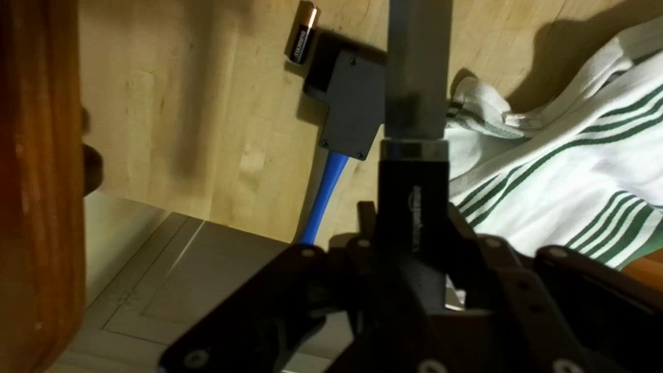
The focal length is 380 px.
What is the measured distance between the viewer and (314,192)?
1.341 feet

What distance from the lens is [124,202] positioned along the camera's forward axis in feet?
2.365

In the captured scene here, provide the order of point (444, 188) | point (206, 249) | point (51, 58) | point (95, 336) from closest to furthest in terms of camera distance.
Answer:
point (444, 188), point (51, 58), point (95, 336), point (206, 249)

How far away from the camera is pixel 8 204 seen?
244mm

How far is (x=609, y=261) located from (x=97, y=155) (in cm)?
49.1

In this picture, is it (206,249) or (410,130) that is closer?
(410,130)

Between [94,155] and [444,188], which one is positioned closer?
[444,188]

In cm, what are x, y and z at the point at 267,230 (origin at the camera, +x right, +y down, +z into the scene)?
(-7.6, 4.9, 43.4)

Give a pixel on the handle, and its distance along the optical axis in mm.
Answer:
[412,181], 149 mm

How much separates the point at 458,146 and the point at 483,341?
0.282 metres

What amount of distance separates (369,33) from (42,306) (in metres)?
0.344

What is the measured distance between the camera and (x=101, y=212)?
650 mm

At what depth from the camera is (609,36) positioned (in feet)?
1.057

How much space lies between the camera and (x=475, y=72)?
342mm

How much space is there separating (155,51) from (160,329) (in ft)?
1.933

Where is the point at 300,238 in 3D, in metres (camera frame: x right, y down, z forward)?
(-0.035, 0.052, 0.391)

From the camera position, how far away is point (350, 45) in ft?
1.062

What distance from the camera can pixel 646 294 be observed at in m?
0.100
